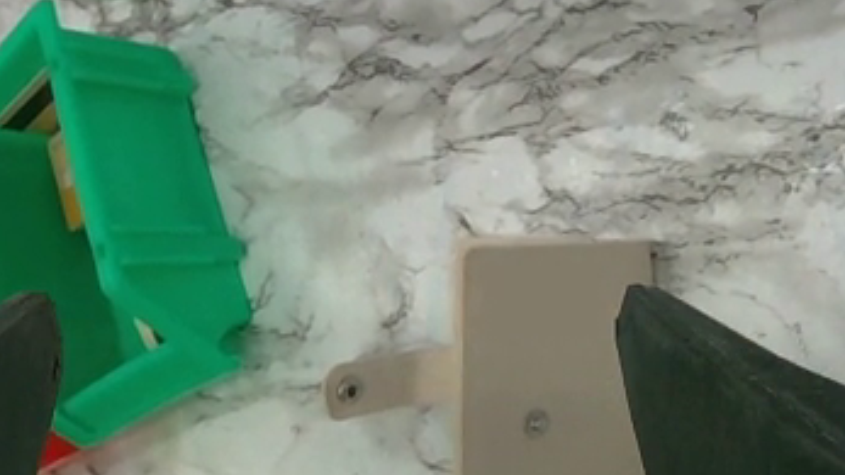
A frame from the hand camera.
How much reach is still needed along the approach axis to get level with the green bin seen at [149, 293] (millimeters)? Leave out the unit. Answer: 140
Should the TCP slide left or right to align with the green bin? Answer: left
